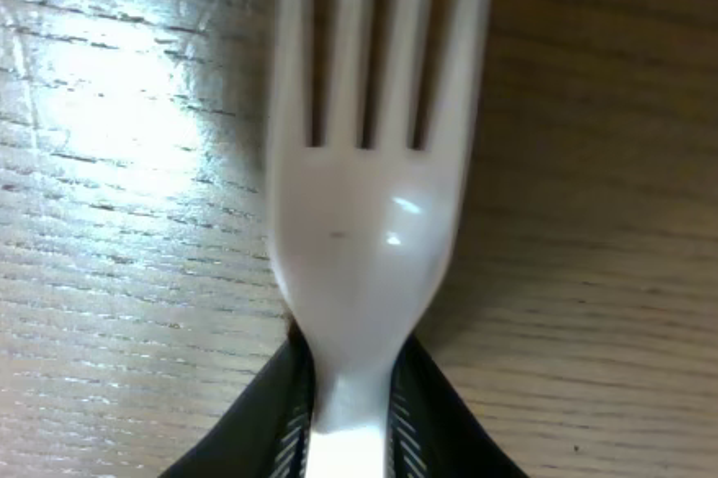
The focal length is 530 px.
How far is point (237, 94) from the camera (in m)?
0.066
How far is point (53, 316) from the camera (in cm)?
8.9
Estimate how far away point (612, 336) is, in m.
0.094
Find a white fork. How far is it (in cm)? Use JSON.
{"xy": [362, 202], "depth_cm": 7.4}
